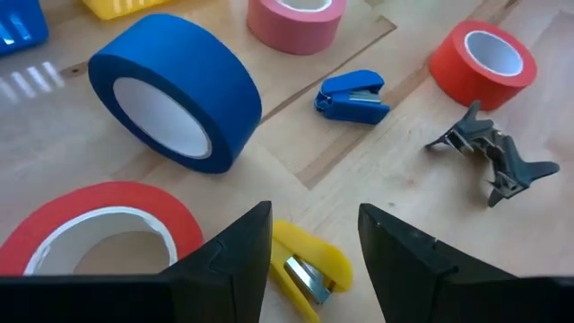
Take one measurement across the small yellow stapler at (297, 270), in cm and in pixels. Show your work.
Actual size ≈ 2.4 cm
Edge pixels: (281, 287), (326, 242)
Apparent size = √((326 − 281)² + (287 − 242)²) = 64 px
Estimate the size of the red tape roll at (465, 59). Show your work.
Actual size ≈ 5.6 cm
Edge pixels: (447, 38), (515, 94)
Apparent size = √((515 − 447)² + (94 − 38)²) = 88 px
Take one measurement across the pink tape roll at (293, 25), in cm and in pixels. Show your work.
Actual size ≈ 5.4 cm
Edge pixels: (249, 27), (336, 27)
Apparent size = 336 − 249 = 87 px
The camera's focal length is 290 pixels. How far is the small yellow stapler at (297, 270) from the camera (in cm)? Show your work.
Distance = focal length × actual size / apparent size = 290 × 2.4 / 64 = 10.9 cm
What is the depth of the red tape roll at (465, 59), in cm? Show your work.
Distance = focal length × actual size / apparent size = 290 × 5.6 / 88 = 18.5 cm
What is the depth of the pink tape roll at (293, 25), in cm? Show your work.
Distance = focal length × actual size / apparent size = 290 × 5.4 / 87 = 18.0 cm
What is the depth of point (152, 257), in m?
0.115
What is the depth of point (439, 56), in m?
0.198
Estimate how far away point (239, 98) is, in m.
0.102
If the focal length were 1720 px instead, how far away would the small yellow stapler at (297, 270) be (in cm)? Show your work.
Distance = focal length × actual size / apparent size = 1720 × 2.4 / 64 = 64.5 cm
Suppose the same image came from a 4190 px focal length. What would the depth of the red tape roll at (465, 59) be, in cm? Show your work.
Distance = focal length × actual size / apparent size = 4190 × 5.6 / 88 = 266.6 cm
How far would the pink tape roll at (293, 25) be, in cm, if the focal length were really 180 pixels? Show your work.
Distance = focal length × actual size / apparent size = 180 × 5.4 / 87 = 11.2 cm
